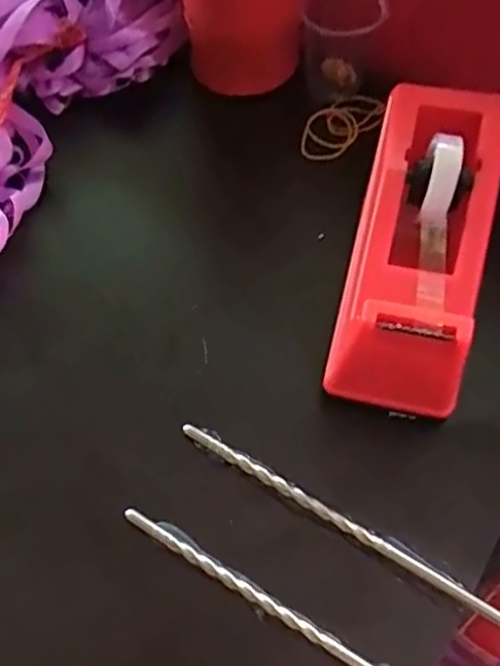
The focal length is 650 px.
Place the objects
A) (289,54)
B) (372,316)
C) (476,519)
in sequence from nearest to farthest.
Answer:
(372,316)
(476,519)
(289,54)

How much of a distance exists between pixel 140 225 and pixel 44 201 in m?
0.061

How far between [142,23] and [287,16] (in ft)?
0.304

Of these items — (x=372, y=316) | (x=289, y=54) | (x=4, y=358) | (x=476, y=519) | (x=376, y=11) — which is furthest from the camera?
(x=289, y=54)

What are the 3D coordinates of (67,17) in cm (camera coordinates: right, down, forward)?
(-12.0, -20.5, 42.8)

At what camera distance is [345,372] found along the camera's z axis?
0.981ft

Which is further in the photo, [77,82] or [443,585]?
[77,82]

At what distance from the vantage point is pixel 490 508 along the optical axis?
0.988 feet

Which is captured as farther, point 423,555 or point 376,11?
point 376,11

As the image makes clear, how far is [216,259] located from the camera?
1.340 ft

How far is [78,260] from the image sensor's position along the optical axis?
0.396m

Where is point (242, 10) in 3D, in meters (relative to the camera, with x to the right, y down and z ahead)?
(-0.006, -0.198, 0.417)

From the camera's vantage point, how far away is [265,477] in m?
0.300

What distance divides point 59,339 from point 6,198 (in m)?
0.093

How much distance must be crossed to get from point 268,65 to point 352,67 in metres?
0.054

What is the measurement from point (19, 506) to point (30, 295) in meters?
0.130

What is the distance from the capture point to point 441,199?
30.5cm

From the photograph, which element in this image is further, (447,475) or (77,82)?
(77,82)

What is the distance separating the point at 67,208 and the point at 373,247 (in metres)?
0.201

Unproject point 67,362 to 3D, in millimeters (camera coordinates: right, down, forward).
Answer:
(-107, 17, 369)

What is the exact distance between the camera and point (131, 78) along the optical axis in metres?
0.436

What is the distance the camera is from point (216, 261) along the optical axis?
16.06 inches

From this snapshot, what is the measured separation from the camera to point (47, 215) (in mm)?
401
